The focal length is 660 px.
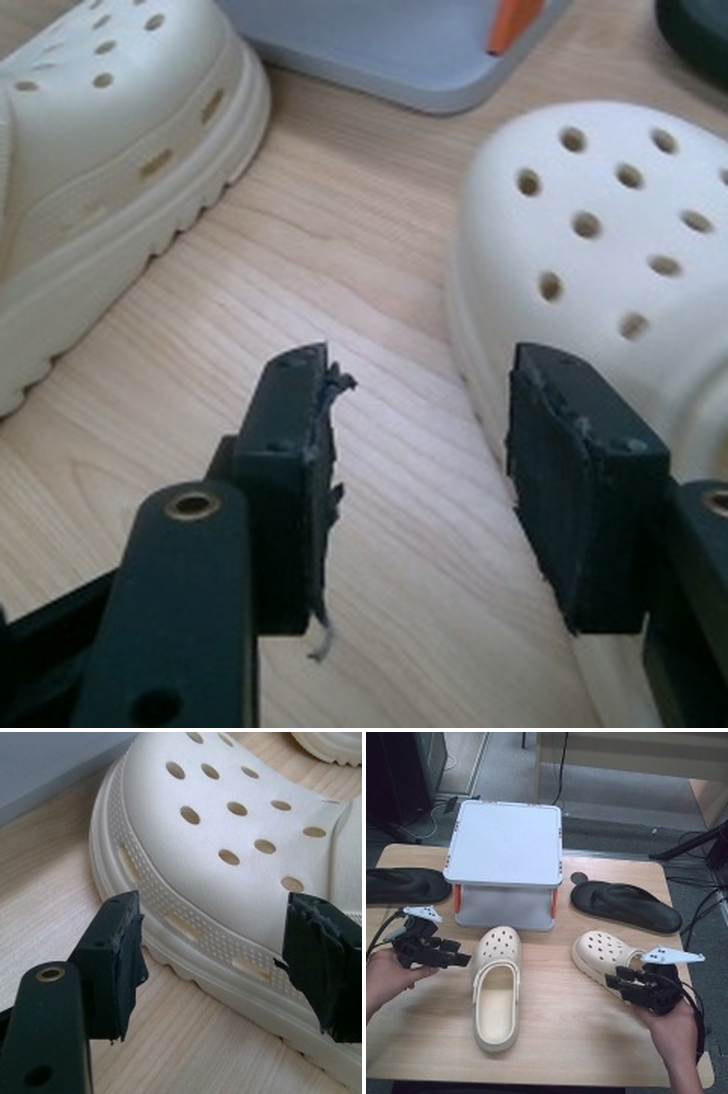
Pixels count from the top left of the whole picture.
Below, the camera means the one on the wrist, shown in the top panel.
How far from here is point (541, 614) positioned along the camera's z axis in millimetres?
182

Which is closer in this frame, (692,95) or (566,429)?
(566,429)

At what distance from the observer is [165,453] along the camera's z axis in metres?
0.233

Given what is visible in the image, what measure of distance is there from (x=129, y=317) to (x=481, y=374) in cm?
15.1

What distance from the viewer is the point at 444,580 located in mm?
192

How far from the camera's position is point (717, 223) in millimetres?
165

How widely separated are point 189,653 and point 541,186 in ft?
0.523

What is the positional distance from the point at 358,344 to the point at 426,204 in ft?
0.227

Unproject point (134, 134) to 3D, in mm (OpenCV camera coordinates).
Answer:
(-87, -87, 251)

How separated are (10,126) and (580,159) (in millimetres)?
179

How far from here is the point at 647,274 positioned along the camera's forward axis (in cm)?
15.6

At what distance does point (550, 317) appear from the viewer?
16.0cm

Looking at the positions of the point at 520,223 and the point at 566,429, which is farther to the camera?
the point at 520,223

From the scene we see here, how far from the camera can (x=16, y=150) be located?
221mm

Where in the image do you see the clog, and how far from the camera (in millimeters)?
[665, 286], 153 millimeters

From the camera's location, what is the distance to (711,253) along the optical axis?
0.517ft

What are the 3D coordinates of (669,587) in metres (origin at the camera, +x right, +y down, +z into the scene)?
(0.034, 0.025, 0.072)

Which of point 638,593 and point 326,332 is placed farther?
point 326,332
